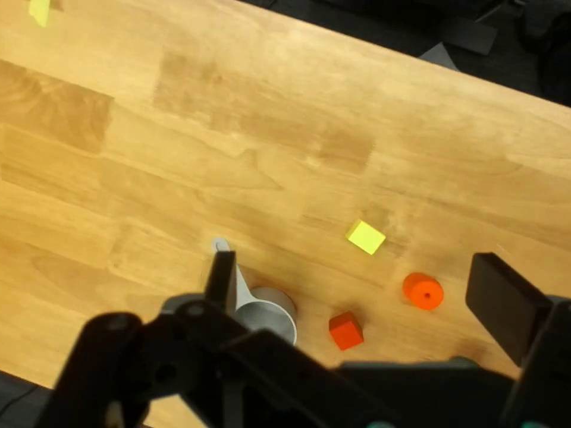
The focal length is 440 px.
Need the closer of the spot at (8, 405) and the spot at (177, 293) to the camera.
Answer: The spot at (177, 293).
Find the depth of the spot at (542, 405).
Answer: 7.5 cm.
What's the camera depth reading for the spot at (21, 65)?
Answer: 53.8 cm.
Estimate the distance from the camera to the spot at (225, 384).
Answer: 9.5 cm.
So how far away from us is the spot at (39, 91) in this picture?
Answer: 54.3 cm.
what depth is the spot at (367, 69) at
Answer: 49.4 cm.
